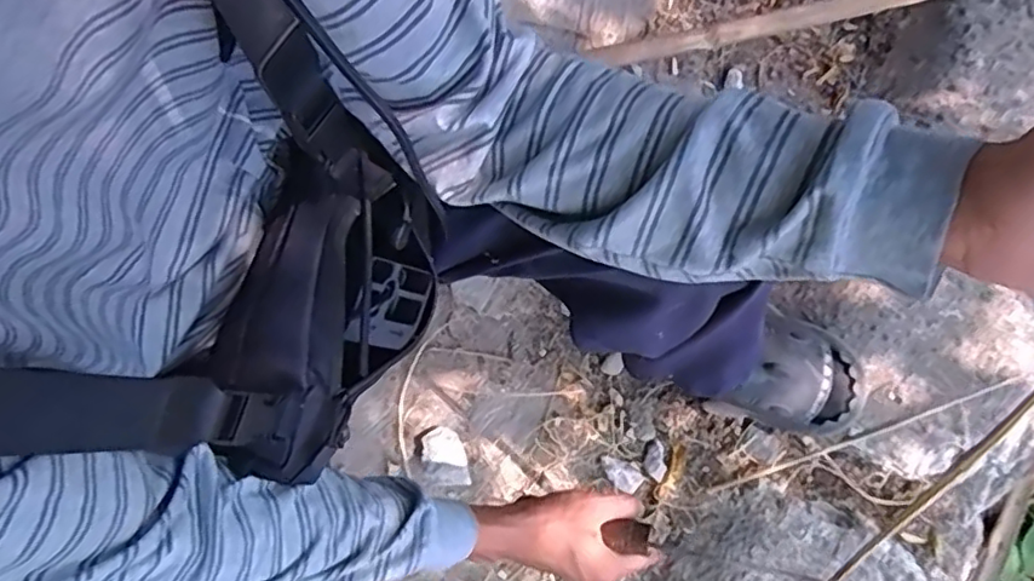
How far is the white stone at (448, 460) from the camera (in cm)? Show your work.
Opposite edges: (445, 427), (445, 487)
True size ≈ 7.6 cm
Size in the image = 487 − 427 = 60 px
Focal length ≈ 700 px
Depth = focal length × true size ÷ size in the image = 700 × 7.6 ÷ 60 = 88.7 cm
